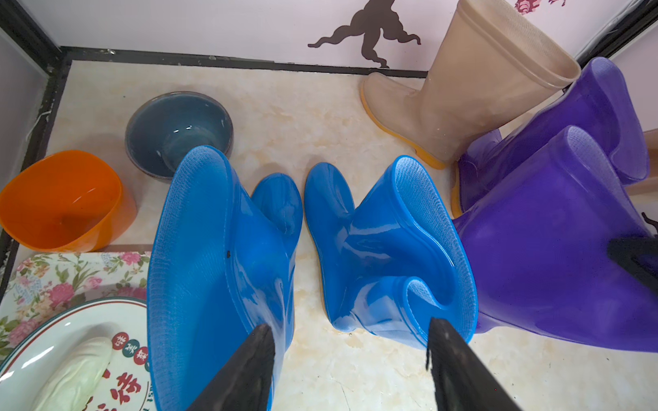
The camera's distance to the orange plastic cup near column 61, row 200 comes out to 400 millimeters.
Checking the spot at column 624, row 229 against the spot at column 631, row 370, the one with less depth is the spot at column 624, row 229.
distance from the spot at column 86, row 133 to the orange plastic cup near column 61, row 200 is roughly 116 millimeters
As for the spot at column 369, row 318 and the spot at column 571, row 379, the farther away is the spot at column 571, row 379.
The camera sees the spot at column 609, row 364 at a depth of 464 millimeters.
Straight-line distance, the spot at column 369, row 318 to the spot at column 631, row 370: 578 millimeters.
